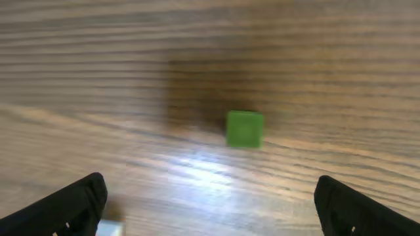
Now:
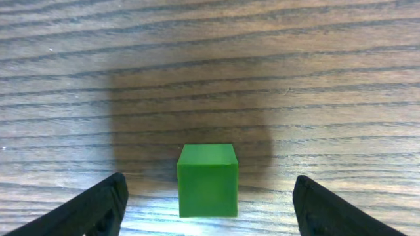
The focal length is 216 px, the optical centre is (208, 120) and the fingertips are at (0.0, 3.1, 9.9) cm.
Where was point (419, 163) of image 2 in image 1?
[381, 137]
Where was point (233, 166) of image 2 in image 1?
[260, 117]
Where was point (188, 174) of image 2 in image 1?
[234, 119]
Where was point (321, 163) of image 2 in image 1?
[315, 131]
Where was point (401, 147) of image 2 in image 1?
[369, 125]
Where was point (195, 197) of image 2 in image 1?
[237, 134]
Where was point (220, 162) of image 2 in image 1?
[253, 114]
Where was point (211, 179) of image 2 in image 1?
[247, 123]
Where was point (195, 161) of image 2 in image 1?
[238, 113]
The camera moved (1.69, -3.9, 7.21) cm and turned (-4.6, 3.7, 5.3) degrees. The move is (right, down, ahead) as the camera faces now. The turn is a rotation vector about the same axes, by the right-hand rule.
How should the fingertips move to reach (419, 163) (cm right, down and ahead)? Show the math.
Match in image 1: (381, 137)
Lens distortion: small
With the camera's turn undone = (381, 137) rotated by (4.6, -3.7, -5.3) degrees = (359, 105)
Parallax in x = 359 - 419 = -60 px
Pixels from centre = 359 - 208 = 151 px
Depth = (focal length * move right - pixels from centre * move ahead) / parallax = (216 * 1.69 - 151 * 7.21) / (-60) = (365.04 - 1088.71) / (-60) = -723.67 / (-60) = 12.1 cm
Right of the camera = (x - centre x) * depth / focal length = (419 - 208) * 12.1 / 216 = 11.8 cm
Down from the camera = (y - centre y) * depth / focal length = (163 - 120) * 12.1 / 216 = 2.4 cm
Offset = (right, down, depth) - fingertips = (11.8, 2.4, 12.1) - (0.0, 3.1, 9.9) = (11.8, -0.7, 2.2) cm
Between the fingers? no
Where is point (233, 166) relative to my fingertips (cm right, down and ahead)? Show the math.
Match in image 1: (260, 117)
Lens distortion: small
With the camera's turn undone = (260, 117) rotated by (4.6, -3.7, -5.3) degrees = (244, 96)
Parallax in y = 96 - 166 = -70 px
Pixels from centre = 96 - 120 = -24 px
Depth = (focal length * move down - pixels from centre * move ahead) / parallax = (216 * (-3.9) - (-24) * 7.21) / (-70) = (-842.4 - (-173.04)) / (-70) = -669.36 / (-70) = 9.6 cm
Right of the camera = (x - centre x) * depth / focal length = (233 - 208) * 9.6 / 216 = 1.1 cm
Down from the camera = (y - centre y) * depth / focal length = (166 - 120) * 9.6 / 216 = 2.0 cm
Offset = (right, down, depth) - fingertips = (1.1, 2.0, 9.6) - (0.0, 3.1, 9.9) = (1.1, -1.1, -0.3) cm
Between the fingers? maybe
